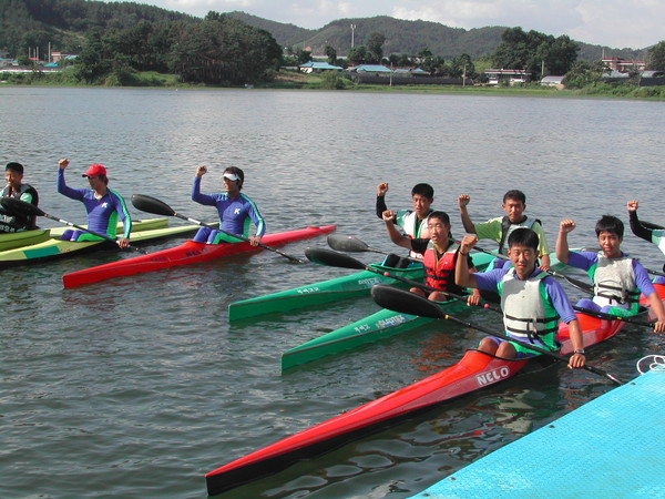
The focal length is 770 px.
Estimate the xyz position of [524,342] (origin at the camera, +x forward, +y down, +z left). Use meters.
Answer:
(8.37, 1.01, -2.10)

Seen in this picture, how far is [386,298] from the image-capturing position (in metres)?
8.56

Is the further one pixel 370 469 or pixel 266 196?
pixel 266 196

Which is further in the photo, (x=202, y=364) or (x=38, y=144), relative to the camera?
(x=38, y=144)

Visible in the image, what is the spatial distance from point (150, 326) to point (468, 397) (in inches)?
198

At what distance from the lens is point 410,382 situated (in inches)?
364

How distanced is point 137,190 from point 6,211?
9434 millimetres

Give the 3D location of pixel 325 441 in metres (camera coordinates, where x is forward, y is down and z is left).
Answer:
(7.04, 1.77, 0.07)

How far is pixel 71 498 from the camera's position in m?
6.68

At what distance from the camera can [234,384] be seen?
908 cm

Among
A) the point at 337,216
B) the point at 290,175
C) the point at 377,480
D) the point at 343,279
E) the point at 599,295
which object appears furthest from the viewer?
the point at 290,175

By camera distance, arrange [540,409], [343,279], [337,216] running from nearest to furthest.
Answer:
[540,409] → [343,279] → [337,216]

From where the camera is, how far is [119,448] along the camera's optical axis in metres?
7.50

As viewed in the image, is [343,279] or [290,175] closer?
[343,279]

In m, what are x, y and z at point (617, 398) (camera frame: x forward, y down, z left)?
(7.49, 1.46, -2.79)

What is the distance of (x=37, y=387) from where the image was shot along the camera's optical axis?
884 centimetres

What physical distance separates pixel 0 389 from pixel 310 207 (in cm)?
1319

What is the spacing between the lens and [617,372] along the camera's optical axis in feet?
31.8

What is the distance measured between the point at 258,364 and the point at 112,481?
3057 mm

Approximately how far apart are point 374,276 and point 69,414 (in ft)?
19.6

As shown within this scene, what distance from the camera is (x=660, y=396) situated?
752 centimetres

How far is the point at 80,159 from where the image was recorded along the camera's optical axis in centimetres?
3119

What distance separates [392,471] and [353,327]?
3.28 meters
